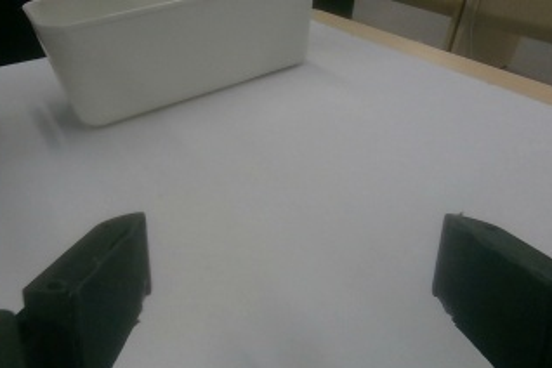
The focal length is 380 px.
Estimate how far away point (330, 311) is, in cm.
20.8
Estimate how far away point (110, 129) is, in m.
0.351
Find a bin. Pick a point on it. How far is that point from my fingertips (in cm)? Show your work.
Where the fingertips would meet: at (287, 230), depth ≈ 11.2 cm
Bin: at (177, 47), depth ≈ 34.8 cm
Ahead = object depth − fingertip depth = 34.8 − 11.2 = 23.6 cm
Right of the fingertips ≈ -8.3 cm
Down from the fingertips ≈ -15.5 cm
Total distance = √(ahead² + right² + down²) = √(23.6² + (-8.3)² + (-15.5)²) = 29.4 cm
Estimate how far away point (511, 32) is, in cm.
147.6
